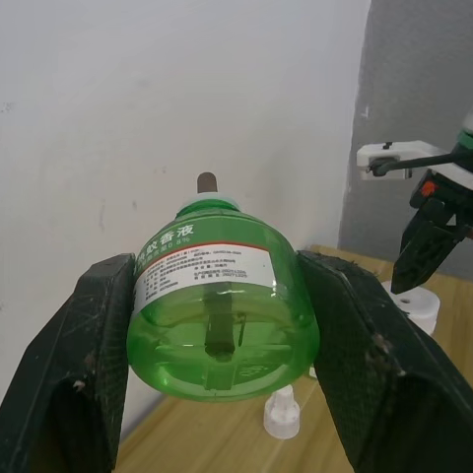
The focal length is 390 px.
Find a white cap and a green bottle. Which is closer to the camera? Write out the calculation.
White cap: at (281, 419), depth: about 32.2 cm
Green bottle: at (225, 329), depth: about 7.7 cm
Compare the depths: 7.7 < 32.2
Answer: green bottle
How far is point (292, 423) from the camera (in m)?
0.320
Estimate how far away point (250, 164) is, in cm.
41.4
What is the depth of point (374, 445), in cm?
6.5
